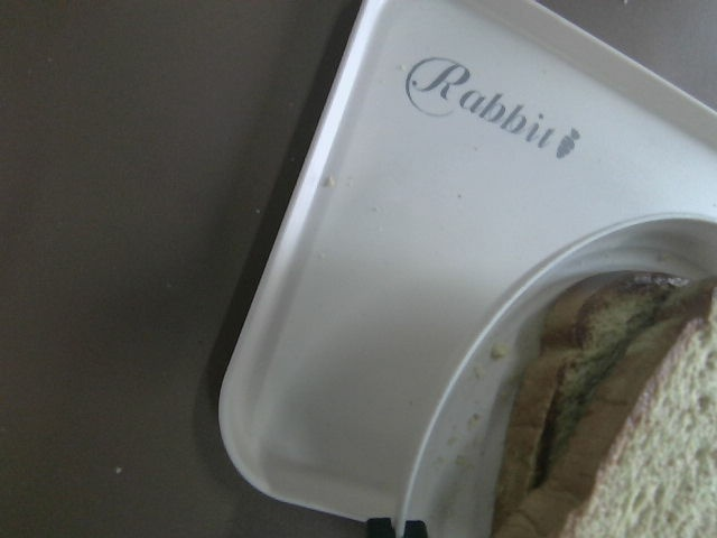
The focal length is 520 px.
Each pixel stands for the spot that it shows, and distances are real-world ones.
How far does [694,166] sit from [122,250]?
27.6 centimetres

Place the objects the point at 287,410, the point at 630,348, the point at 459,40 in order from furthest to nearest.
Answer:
1. the point at 459,40
2. the point at 287,410
3. the point at 630,348

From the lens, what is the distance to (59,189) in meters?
0.182

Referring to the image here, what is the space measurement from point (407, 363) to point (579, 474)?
0.280 ft

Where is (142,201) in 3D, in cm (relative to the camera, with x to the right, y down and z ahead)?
(-7.9, -2.6, 19.0)

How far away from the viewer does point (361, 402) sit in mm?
209

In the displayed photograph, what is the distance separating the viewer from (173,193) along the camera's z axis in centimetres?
19.3

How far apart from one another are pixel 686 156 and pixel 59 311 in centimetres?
29.6

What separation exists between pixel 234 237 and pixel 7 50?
0.100 meters

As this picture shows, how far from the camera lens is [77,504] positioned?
0.584ft

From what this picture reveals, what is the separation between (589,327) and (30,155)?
196 mm

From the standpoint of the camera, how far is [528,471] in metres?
0.156

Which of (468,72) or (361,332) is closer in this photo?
(361,332)

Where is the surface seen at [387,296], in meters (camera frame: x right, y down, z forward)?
(0.012, 0.010, 0.214)

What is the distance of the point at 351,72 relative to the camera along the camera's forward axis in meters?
0.214

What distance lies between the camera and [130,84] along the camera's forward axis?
191mm

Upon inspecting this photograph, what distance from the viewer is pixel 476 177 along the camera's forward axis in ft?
0.754

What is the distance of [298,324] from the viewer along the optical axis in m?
0.203

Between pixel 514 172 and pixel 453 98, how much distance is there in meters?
0.043

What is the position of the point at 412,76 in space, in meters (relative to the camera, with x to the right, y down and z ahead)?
(0.023, -0.084, 0.223)

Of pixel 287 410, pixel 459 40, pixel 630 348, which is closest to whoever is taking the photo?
pixel 630 348

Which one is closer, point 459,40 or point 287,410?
point 287,410
